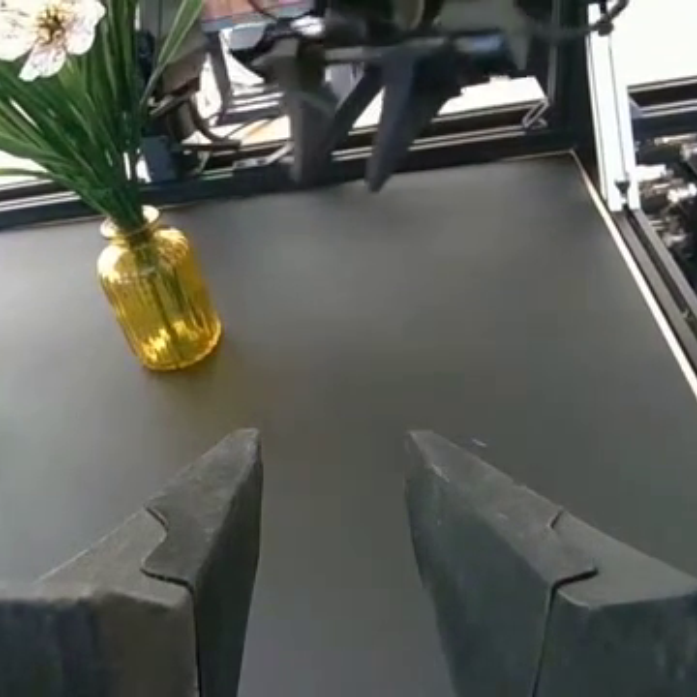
How broad is the yellow vase?
a: 6 centimetres b: 11 centimetres c: 3 centimetres d: 19 centimetres

a

What's the range from the camera to the yellow vase?
a: 37 centimetres b: 20 centimetres

a

How big is the yellow vase along its longest side?
a: 9 centimetres b: 16 centimetres

a

